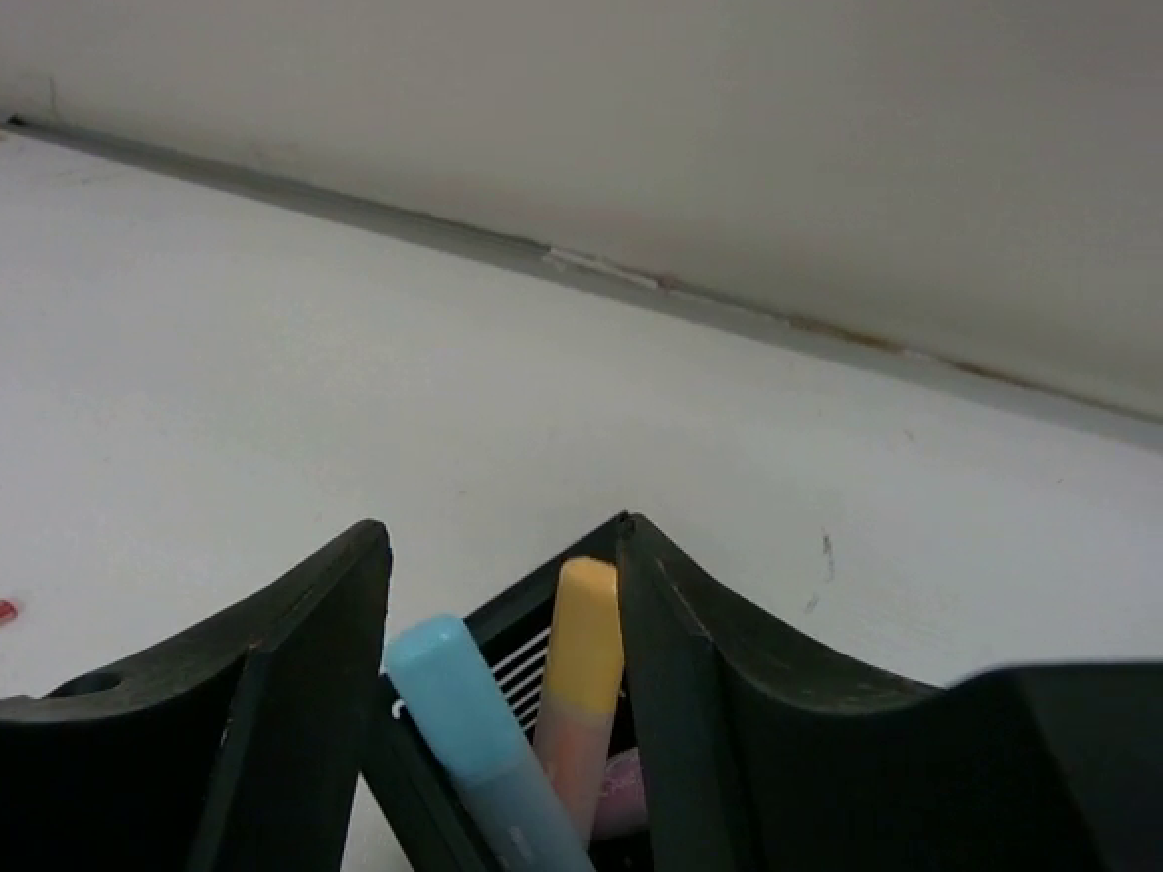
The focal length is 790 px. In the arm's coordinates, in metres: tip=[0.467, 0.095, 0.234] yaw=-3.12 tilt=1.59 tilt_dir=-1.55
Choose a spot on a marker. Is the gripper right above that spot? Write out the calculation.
Marker: at (436, 666)
Going straight down, the gripper lands at: (551, 733)
Gap right in the picture ≈ -0.028 m
Gap up in the picture ≈ 0.007 m
Picture right, in the arm's axes = (cos(yaw), sin(yaw)) = (cos(-3.12), sin(-3.12)) = (-1.000, -0.022)
Picture up, in the arm's axes = (-sin(yaw), cos(yaw)) = (0.022, -1.000)
Move = gap right × picture right + gap up × picture up = -0.028 × (-1.000, -0.022) + 0.007 × (0.022, -1.000) = (0.028, -0.006) m
New position = tip + move = (0.467, 0.095) + (0.028, -0.006) = (0.495, 0.089) m
Length of the move = √(0.028² + (-0.006)²) = 0.029 m
Lined up (within 0.02 m)? 0.029 ≥ 0.02, so no
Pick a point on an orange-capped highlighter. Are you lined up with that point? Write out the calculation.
Orange-capped highlighter: at (587, 646)
Going straight down, the gripper lands at: (551, 733)
Gap right in the picture ≈ 0.012 m
Gap up in the picture ≈ 0.018 m
Picture right, in the arm's axes = (cos(yaw), sin(yaw)) = (cos(-3.12), sin(-3.12)) = (-1.000, -0.022)
Picture up, in the arm's axes = (-sin(yaw), cos(yaw)) = (0.022, -1.000)
Move = gap right × picture right + gap up × picture up = 0.012 × (-1.000, -0.022) + 0.018 × (0.022, -1.000) = (-0.012, -0.018) m
New position = tip + move = (0.467, 0.095) + (-0.012, -0.018) = (0.455, 0.077) m
Length of the move = √((-0.012)² + (-0.018)²) = 0.022 m
Lined up (within 0.02 m)? 0.022 ≥ 0.02, so no
